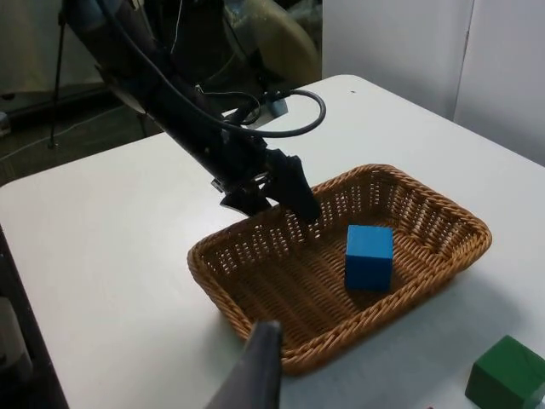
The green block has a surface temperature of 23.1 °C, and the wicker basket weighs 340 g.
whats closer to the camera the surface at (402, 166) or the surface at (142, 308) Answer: surface at (142, 308)
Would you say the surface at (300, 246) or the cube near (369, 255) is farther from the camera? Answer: surface at (300, 246)
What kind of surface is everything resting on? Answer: A smooth white tabletop
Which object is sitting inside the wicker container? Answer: The blue cube
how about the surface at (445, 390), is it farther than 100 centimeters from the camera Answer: Nope.
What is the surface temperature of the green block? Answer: The green block's surface temperature is 23.1 °C.
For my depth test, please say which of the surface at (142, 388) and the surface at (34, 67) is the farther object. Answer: surface at (34, 67)
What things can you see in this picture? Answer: Robot arm, basket, two cubes, white table
